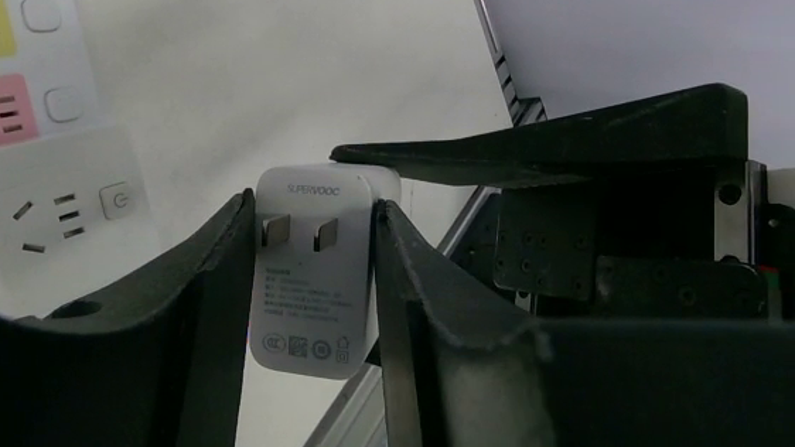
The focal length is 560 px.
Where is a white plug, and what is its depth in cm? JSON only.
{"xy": [316, 294], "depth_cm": 14.1}
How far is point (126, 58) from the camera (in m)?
0.312
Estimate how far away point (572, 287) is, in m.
0.186
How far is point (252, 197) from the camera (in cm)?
14.4
